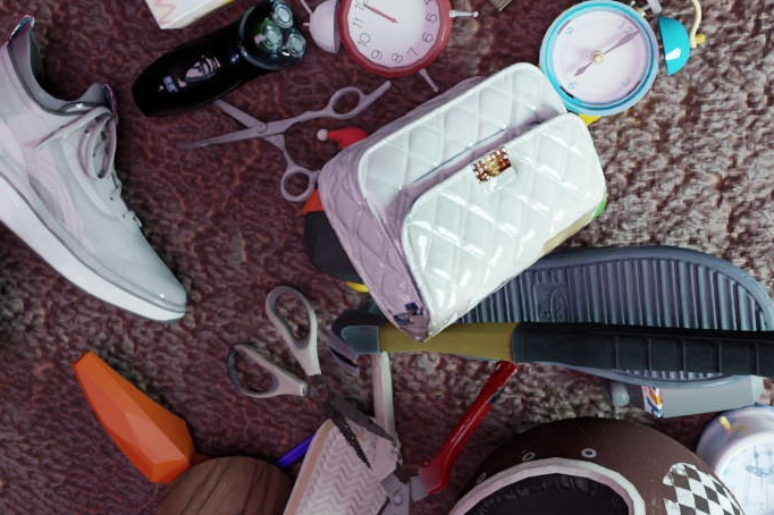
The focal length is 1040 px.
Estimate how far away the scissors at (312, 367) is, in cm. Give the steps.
Edge pixels: (265, 300), (370, 465)
Physical size parallel to the image plane ≈ 15.2 cm
Size in the image = √((370 - 265)² + (465 - 300)²) = 196 px
Depth = focal length · physical size / size in the image = 1040 · 15.2 / 196 = 80.7 cm
